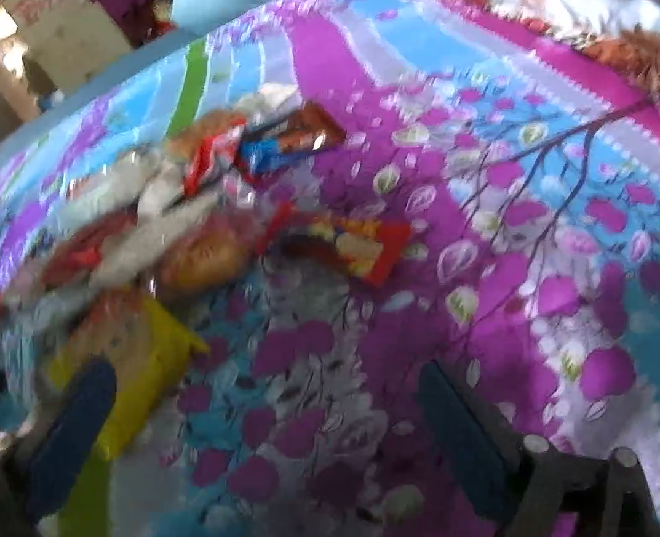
depth of the yellow packet seen at 139,356
16.5 centimeters
I'd like the distance from the camera to the spot at pixel 371,109.
28.9 centimeters
Checking: how far is the spot at pixel 311,422 from the yellow packet seen at 139,356?
9.0 centimeters
what depth is the spot at pixel 358,295 at
18.0 centimeters
